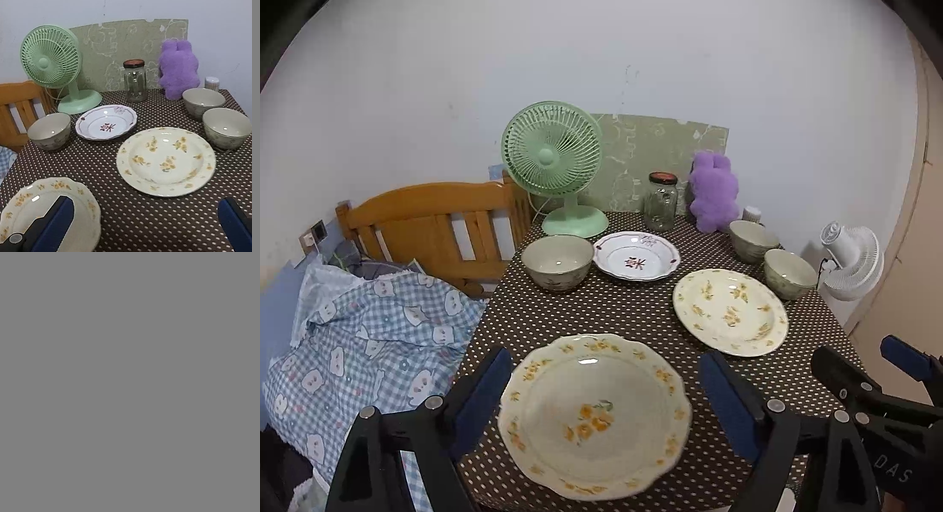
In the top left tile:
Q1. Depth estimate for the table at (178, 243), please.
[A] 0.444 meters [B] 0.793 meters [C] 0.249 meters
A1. C

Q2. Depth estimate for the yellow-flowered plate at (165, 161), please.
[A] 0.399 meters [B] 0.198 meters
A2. A

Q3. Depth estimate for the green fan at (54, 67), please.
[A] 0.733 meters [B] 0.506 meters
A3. B

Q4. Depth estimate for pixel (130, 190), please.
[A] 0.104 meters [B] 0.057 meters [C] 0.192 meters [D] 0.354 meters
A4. D

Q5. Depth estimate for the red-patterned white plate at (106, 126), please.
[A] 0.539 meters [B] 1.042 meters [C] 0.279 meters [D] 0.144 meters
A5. A

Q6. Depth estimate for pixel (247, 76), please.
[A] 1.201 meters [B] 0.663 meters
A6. B

